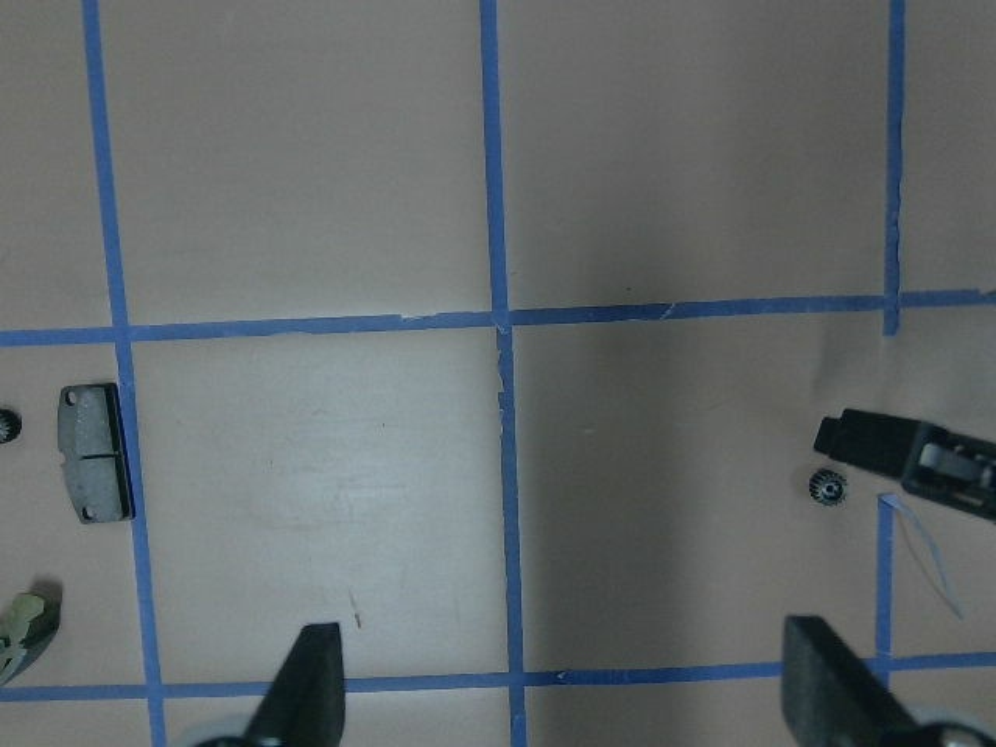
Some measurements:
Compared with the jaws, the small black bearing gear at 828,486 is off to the right.
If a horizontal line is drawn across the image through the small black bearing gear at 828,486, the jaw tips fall below it.
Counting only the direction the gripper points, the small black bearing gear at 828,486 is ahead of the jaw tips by 30cm.
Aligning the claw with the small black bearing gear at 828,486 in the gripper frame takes 19cm right and 5cm down.
